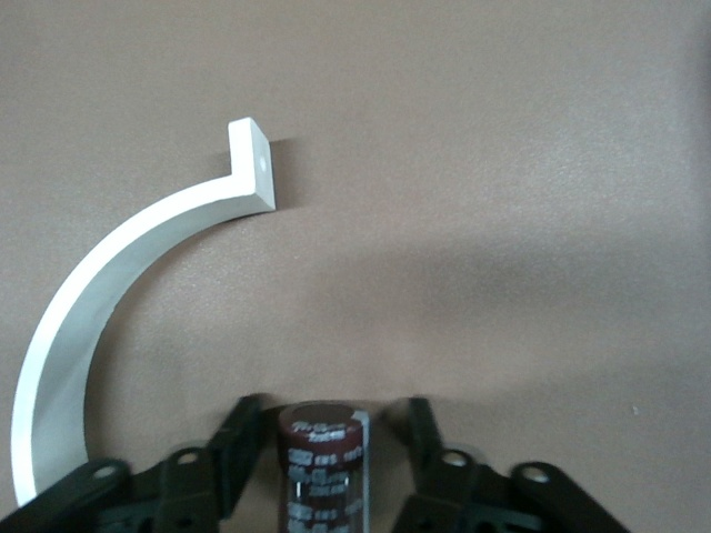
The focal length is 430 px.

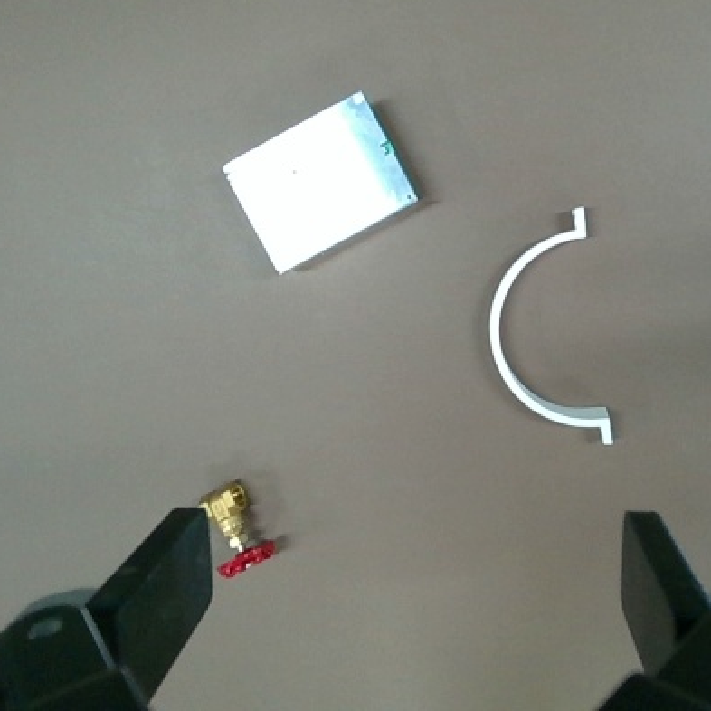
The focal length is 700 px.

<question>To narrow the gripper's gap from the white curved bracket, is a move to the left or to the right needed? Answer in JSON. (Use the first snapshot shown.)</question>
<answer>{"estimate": "left"}</answer>
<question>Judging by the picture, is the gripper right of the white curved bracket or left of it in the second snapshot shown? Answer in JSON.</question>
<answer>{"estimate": "left"}</answer>
